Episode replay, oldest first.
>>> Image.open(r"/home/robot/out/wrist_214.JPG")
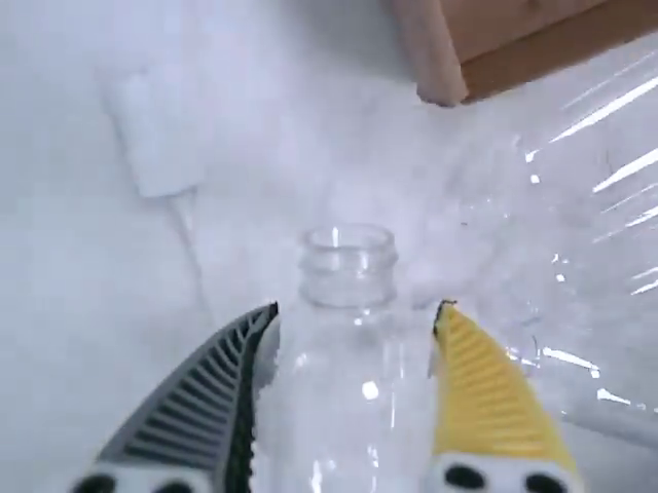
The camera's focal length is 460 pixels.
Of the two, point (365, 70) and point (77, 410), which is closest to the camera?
point (365, 70)

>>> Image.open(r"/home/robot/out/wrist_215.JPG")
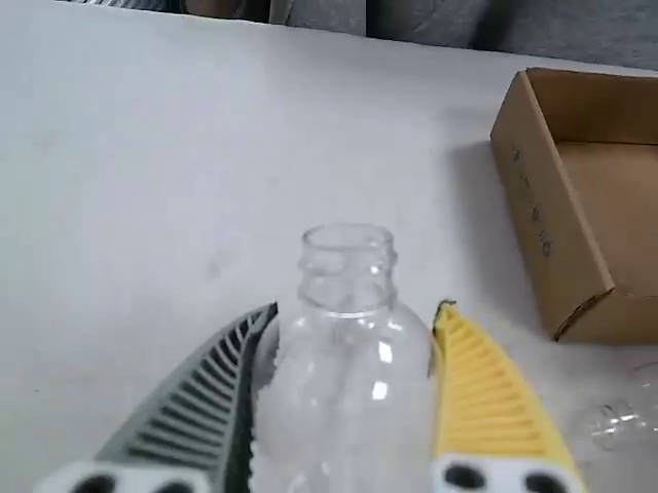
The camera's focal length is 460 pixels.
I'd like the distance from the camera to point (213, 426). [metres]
0.087 meters

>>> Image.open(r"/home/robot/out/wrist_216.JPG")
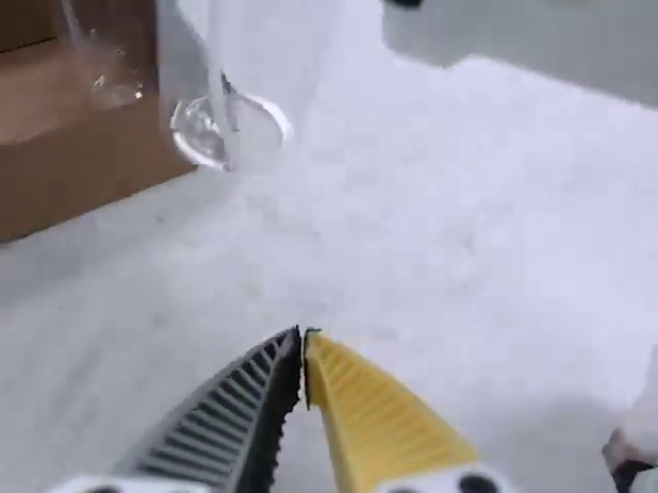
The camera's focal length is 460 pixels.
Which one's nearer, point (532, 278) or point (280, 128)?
point (532, 278)

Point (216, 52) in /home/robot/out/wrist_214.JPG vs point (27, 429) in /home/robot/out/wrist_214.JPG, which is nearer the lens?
point (216, 52) in /home/robot/out/wrist_214.JPG

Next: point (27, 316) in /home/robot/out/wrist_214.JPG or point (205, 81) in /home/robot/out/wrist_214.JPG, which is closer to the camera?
point (205, 81) in /home/robot/out/wrist_214.JPG

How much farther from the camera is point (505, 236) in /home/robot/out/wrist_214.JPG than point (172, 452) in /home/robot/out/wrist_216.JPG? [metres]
0.100 meters

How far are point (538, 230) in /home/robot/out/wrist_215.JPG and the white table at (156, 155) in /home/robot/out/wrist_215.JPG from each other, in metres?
0.255 meters

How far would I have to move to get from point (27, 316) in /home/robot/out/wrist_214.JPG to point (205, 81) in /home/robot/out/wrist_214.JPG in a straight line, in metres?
0.129 meters

